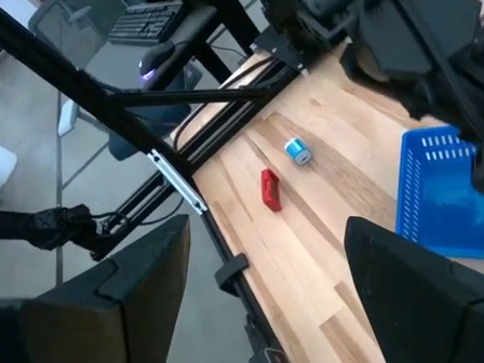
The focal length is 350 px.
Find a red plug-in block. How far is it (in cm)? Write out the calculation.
Pixel: (270, 179)
Endpoints: (267, 168), (272, 210)
Span in the image = √((272 - 267)² + (210 - 168)²) = 42 px
Physical span ≈ 6.9 cm
Depth = focal length × physical span / span in the image = 350 × 6.9 / 42 = 57.5 cm
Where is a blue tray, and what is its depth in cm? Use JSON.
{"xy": [465, 224], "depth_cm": 39.2}
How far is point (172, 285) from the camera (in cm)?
8.5
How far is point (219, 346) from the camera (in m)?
1.45
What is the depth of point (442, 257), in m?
0.08
